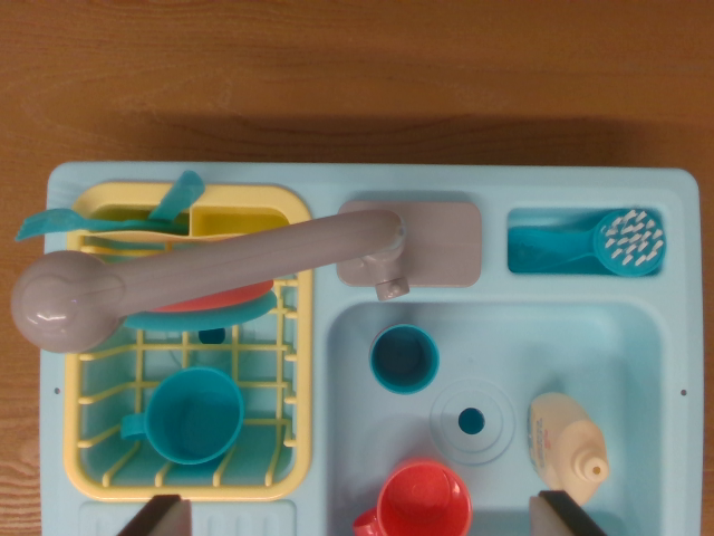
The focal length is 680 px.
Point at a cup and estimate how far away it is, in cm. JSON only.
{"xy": [192, 419], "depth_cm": 45.6}
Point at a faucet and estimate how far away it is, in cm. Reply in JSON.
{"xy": [73, 298], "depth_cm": 20.9}
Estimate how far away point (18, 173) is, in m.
0.507
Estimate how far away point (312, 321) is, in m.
0.399
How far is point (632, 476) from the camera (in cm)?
44.6
